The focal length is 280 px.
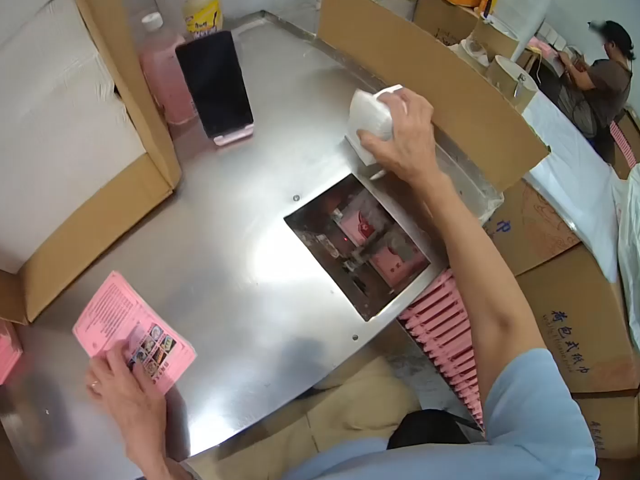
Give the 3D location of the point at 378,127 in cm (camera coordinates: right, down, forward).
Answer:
(8.2, -15.0, 34.9)

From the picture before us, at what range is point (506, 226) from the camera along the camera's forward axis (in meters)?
0.511

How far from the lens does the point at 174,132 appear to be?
0.408 m

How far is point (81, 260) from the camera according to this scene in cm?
30.8

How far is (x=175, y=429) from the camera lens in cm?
26.3

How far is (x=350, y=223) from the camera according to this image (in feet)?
1.791

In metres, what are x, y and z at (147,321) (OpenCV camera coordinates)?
(-0.217, 0.107, 0.295)

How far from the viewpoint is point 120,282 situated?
305mm

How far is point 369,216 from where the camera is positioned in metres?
0.493

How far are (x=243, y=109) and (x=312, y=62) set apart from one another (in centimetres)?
19.7

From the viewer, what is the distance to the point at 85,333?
0.267m

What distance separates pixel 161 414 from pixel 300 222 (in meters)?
0.343

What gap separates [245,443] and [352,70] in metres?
0.731

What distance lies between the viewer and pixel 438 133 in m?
0.430

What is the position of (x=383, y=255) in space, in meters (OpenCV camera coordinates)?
(0.121, 0.029, 0.518)
